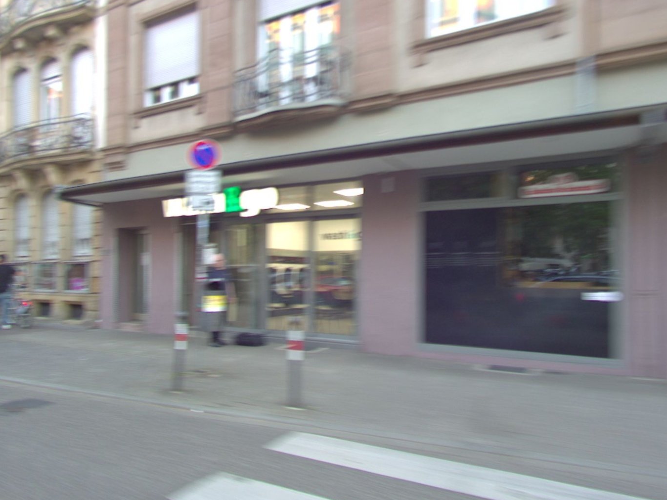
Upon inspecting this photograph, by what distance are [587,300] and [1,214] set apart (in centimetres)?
1551

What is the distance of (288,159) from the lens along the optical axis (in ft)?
25.3

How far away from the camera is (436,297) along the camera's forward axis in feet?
25.1

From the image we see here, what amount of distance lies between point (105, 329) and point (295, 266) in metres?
5.15

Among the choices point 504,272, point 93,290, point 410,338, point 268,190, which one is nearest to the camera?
point 504,272

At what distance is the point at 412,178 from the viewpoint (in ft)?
26.0

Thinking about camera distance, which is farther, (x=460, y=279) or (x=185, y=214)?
(x=185, y=214)

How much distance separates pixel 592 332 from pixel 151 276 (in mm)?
8739

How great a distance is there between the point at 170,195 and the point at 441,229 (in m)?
6.02

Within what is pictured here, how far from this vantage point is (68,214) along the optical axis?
42.7 ft

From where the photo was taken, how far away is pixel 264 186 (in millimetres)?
9486

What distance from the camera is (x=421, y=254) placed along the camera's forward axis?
7779mm

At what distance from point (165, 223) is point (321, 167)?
4.60 meters

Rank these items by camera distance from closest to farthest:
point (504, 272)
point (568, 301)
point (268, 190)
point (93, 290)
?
point (568, 301), point (504, 272), point (268, 190), point (93, 290)

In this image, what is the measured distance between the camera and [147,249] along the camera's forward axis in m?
11.9

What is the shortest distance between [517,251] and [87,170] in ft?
34.8

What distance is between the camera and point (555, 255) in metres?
13.0

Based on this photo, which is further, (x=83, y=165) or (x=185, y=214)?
(x=83, y=165)

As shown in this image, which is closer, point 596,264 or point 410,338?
point 410,338

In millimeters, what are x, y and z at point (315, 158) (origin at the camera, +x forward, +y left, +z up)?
(7624, 273, 1381)

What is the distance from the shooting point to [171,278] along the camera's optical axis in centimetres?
1057

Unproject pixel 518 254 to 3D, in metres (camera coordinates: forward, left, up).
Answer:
(7.09, -2.68, -0.07)

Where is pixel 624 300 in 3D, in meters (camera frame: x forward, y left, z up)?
(6.44, -3.83, -0.64)
